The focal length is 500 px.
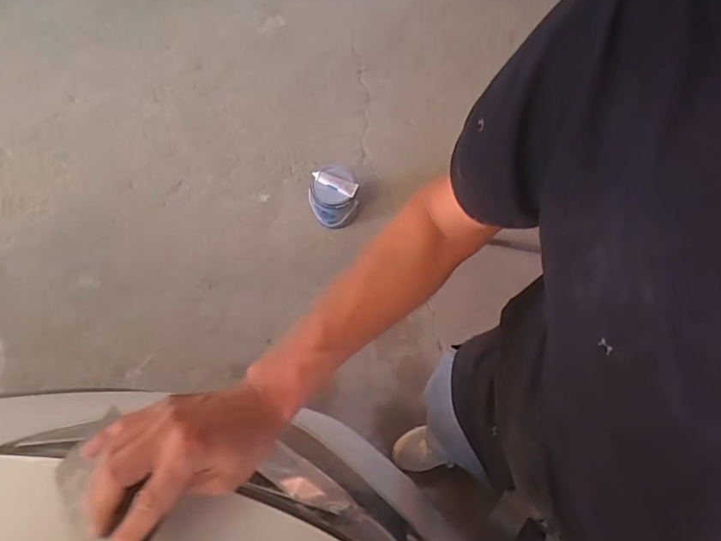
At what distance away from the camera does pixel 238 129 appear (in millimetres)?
1971

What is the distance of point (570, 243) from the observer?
32.0 centimetres

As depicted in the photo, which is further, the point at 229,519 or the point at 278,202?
the point at 278,202

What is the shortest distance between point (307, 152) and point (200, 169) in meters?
0.414

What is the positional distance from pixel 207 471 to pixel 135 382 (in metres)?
1.294

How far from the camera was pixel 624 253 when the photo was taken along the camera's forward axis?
0.278 metres

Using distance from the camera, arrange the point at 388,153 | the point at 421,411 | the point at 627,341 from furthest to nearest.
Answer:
the point at 388,153, the point at 421,411, the point at 627,341

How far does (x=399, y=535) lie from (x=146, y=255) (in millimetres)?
1443

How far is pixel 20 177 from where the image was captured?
185.0 cm

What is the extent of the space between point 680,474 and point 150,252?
5.912 feet

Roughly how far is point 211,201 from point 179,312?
17.88 inches

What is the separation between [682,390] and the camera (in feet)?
0.867

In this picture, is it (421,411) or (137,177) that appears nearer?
(421,411)

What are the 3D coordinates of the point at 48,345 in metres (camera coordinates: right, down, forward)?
(-0.969, 0.234, 1.563)

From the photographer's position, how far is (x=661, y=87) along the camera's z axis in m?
0.238

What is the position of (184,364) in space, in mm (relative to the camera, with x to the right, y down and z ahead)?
(-553, 296, 1578)

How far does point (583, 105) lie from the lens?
0.280m

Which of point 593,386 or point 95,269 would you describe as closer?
point 593,386

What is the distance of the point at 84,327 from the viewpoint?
5.442 ft

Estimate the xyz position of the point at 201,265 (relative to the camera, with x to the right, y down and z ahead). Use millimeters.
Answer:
(-586, -19, 1848)

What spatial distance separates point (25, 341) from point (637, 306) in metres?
1.735

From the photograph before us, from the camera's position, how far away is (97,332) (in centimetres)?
167.2

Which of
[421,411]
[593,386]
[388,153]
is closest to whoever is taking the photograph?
[593,386]
